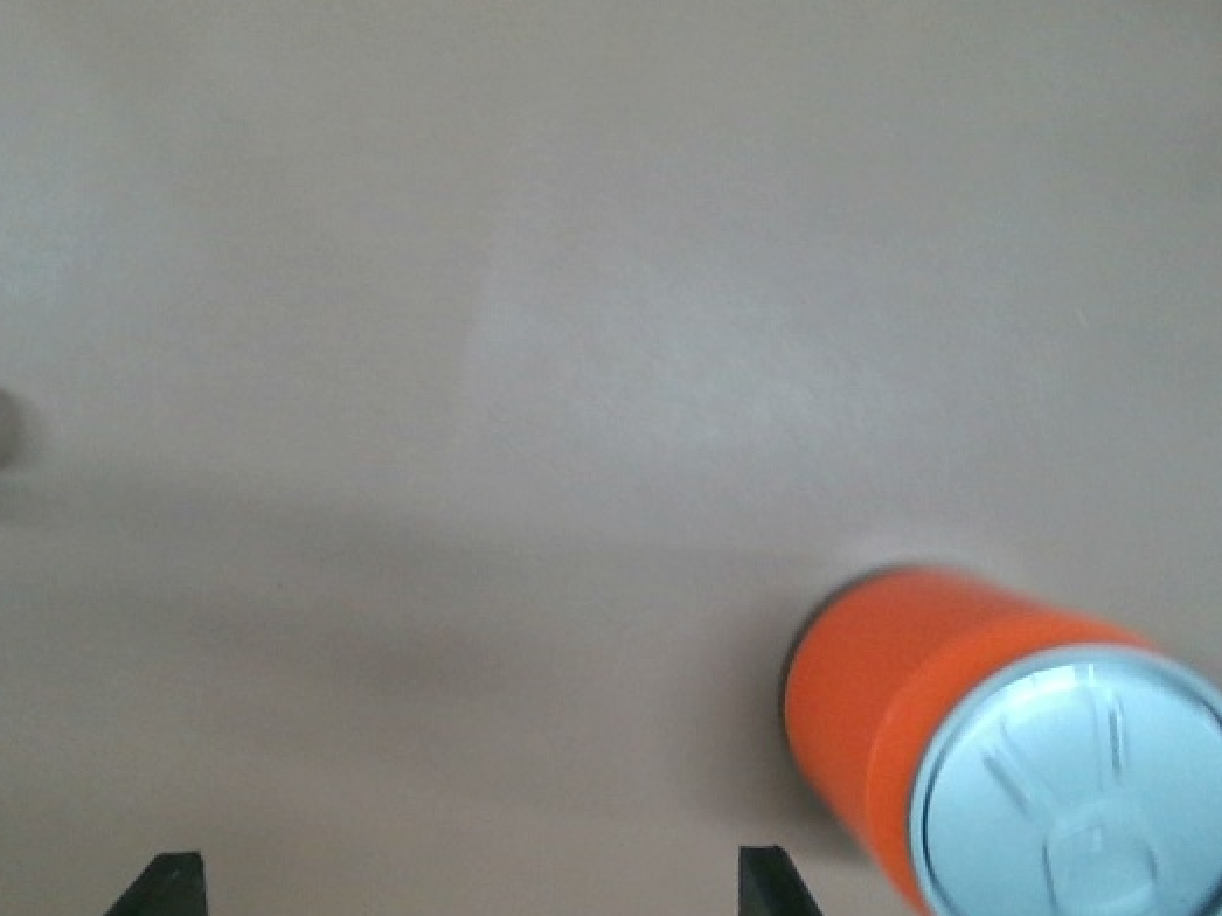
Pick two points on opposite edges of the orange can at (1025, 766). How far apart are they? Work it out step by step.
Physical size ~ 16.4 cm
Endpoints: (926, 913), (1120, 627)
Size in pixels = sqrt((1120 - 926)**2 + (913 - 627)**2) = 346 px
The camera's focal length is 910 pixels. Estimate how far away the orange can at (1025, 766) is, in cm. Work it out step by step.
Depth = focal length * physical size / size in pixels = 910 * 16.4 / 346 = 43.1 cm
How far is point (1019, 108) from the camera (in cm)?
57.6
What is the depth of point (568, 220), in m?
0.592
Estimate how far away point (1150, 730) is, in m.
0.413
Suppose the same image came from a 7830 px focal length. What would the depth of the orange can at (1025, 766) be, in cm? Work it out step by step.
Depth = focal length * physical size / size in pixels = 7830 * 16.4 / 346 = 371.1 cm
